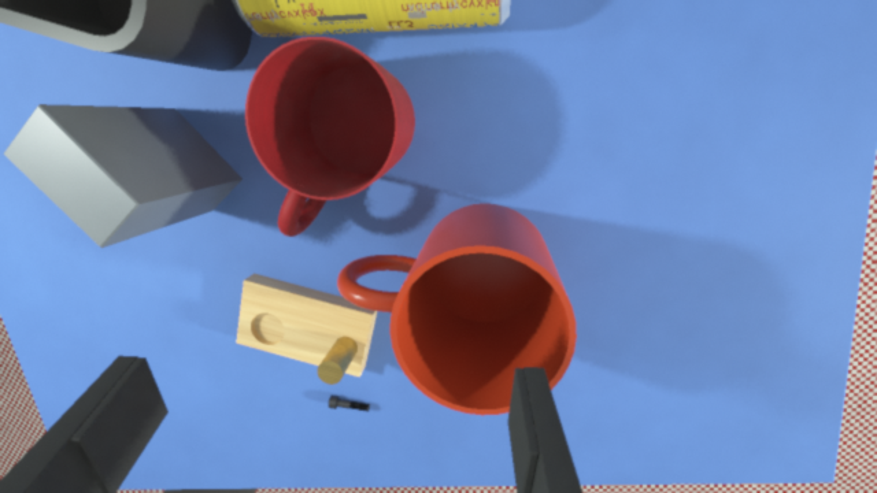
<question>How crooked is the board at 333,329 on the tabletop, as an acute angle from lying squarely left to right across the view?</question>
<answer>13 degrees</answer>
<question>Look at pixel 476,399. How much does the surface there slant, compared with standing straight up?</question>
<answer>0 degrees</answer>
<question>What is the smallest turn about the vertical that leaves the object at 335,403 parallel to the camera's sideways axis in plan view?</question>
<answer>6 degrees</answer>
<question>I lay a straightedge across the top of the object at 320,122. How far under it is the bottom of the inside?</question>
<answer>0.07 m</answer>
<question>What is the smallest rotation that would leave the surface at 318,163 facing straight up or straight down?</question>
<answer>86 degrees</answer>
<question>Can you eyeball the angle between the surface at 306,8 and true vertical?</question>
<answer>45 degrees</answer>
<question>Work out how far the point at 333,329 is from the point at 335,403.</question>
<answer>0.06 m</answer>
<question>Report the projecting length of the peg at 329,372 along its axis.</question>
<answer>0.03 m</answer>
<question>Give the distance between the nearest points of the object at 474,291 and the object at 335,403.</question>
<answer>0.09 m</answer>
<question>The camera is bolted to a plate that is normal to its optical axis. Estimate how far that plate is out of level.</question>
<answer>17 degrees</answer>
